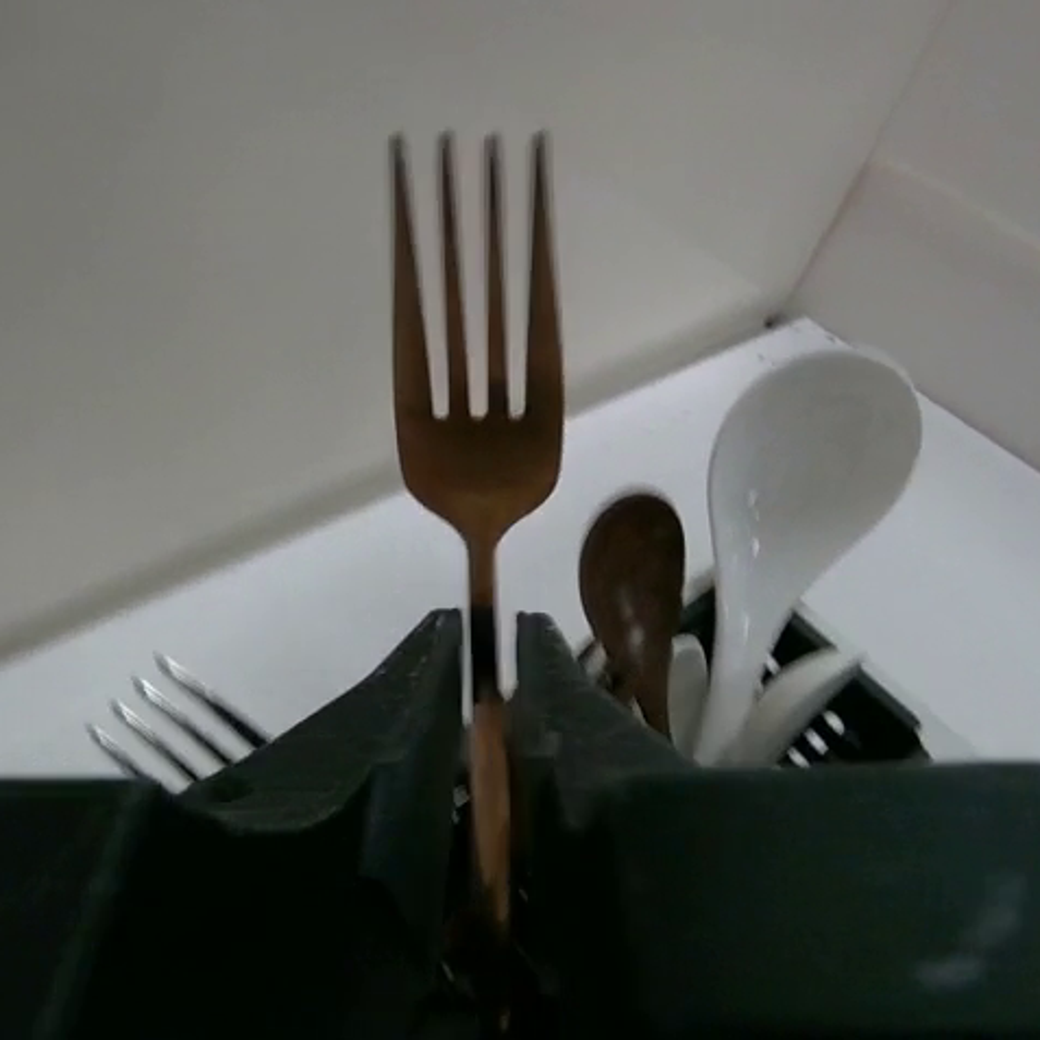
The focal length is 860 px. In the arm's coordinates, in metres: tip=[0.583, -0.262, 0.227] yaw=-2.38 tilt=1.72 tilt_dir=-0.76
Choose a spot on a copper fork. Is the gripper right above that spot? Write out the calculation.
Copper fork: pixel (478, 428)
Going straight down, the gripper lands at: (343, 1029)
Error right in the image ≈ -0.008 m (measured in the arm's xy plane; from this camera angle, the point appears right of the landing spot)
Error up in the image ≈ 0.025 m
Image right, in the arm's axes = (cos(yaw), sin(yaw)) = (cos(-2.38), sin(-2.38)) = (-0.724, -0.690)
Image up, in the arm's axes = (-sin(yaw), cos(yaw)) = (0.690, -0.724)
Move = error right · image right + error up · image up = -0.008 · (-0.724, -0.690) + 0.025 · (0.690, -0.724) = (0.023, -0.013) m
New position = tip + move = (0.583, -0.262) + (0.023, -0.013) = (0.606, -0.275) m
Length of the move = √(0.023² + (-0.013)²) = 0.026 m
Lined up (within 0.02 m)? 0.026 ≥ 0.02, so no
